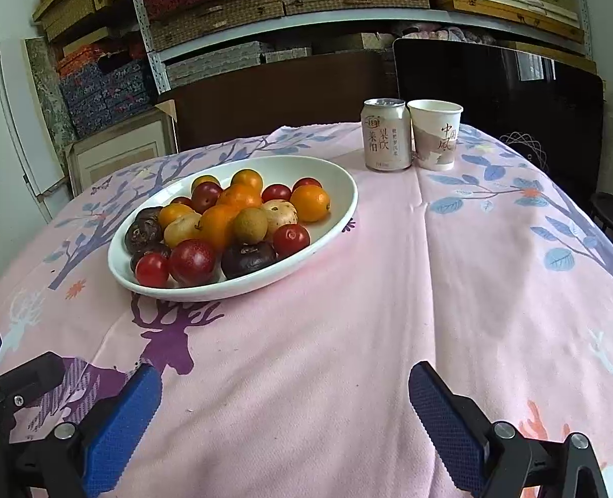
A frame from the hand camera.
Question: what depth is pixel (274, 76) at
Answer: About 1019 millimeters from the camera.

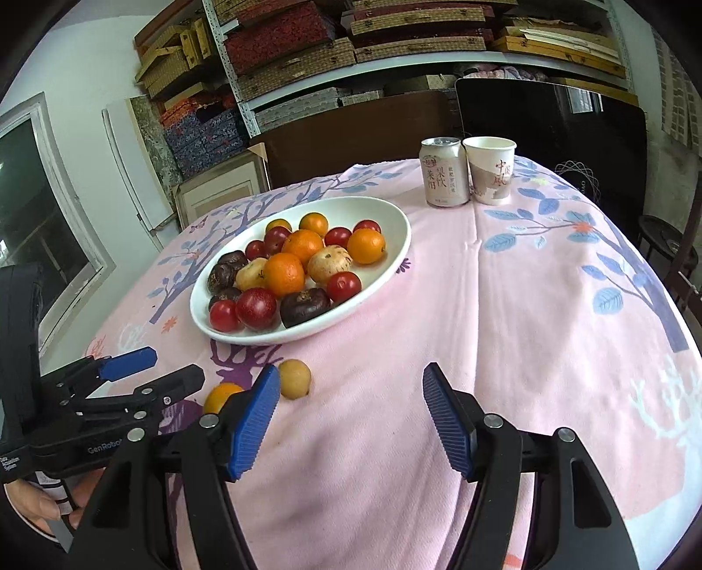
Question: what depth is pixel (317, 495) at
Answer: About 130 millimeters from the camera.

